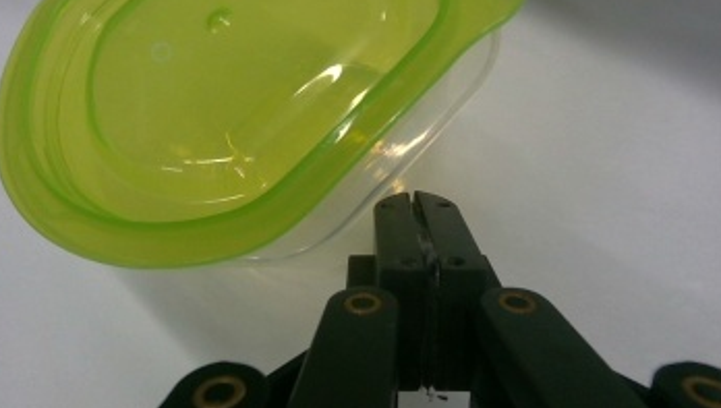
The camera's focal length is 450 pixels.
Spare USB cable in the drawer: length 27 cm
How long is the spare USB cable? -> 27 cm
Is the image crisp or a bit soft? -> It's a bit soft and grainy, with some bright glare spots.
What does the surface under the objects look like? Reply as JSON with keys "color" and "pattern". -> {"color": "whitish grey", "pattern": "plain"}
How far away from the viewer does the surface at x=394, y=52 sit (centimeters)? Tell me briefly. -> Approximately 15.6 cm.
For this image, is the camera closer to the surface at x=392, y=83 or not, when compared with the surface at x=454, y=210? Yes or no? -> no
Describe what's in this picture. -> A black two-jaw gripper with its jaws closed sits next to a clear plastic container with a lime-green lid on a plain whitish surface.
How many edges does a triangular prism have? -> 9 edges
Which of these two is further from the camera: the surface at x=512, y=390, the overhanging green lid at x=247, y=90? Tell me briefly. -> The overhanging green lid at x=247, y=90, I'd say.
